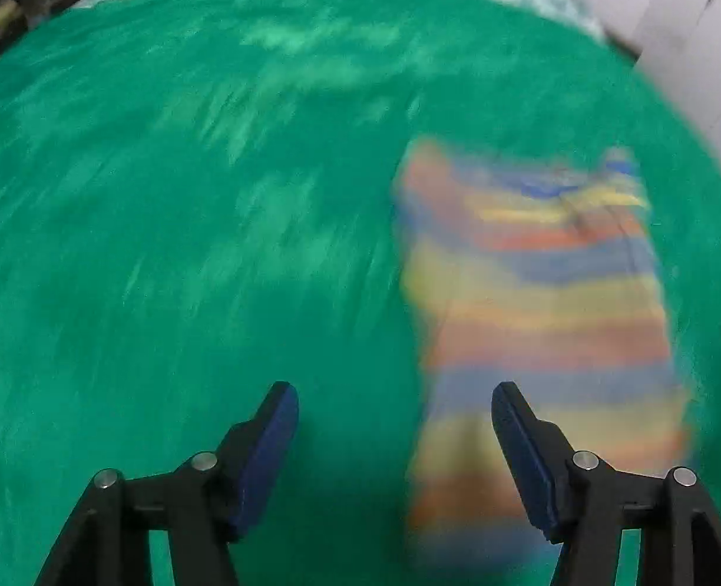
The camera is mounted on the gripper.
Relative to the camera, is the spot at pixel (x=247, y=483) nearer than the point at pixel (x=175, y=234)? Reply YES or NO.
YES
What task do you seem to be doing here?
I seem to be handling or reaching for a striped piece of clothing, perhaps to pick it up or fold it.
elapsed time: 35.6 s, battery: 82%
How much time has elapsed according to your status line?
The elapsed time is 35.6 s.
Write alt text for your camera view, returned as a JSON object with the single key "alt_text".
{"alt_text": "Blurry wrist-camera view of a colourful striped cloth item on a green surface, with two dark gripper fingers in the foreground"}
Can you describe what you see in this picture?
A blurry striped piece of fabric, which looks like a garment, lies on a green surface, with the two dark fingers of my gripper visible at the bottom.
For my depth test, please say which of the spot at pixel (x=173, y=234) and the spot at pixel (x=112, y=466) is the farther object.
the spot at pixel (x=173, y=234)
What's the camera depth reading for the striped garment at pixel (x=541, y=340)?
around 17.4 cm
